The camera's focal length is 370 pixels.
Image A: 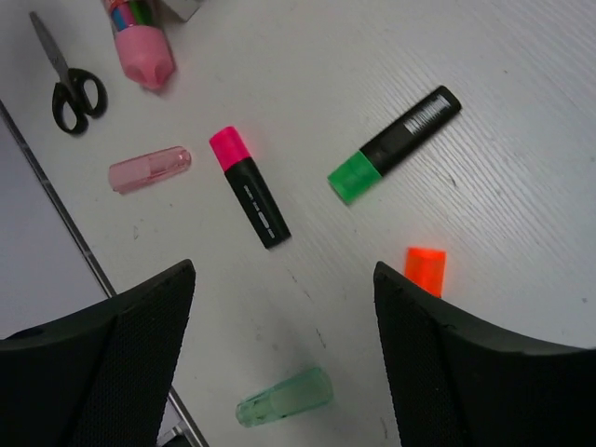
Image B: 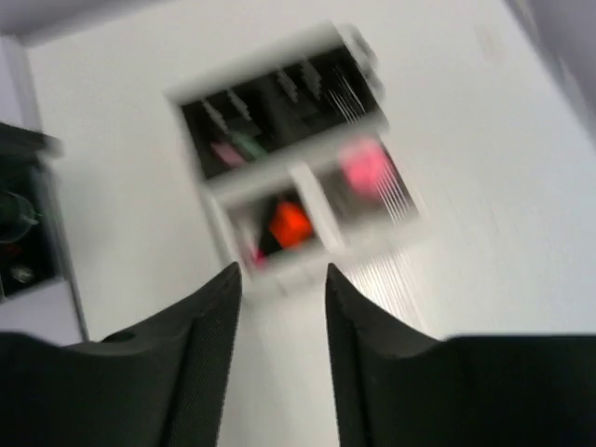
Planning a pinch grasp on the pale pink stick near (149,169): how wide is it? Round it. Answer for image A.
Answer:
3 centimetres
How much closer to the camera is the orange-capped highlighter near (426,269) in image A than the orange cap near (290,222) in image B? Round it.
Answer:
10 centimetres
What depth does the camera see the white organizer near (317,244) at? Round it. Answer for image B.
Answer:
35 centimetres
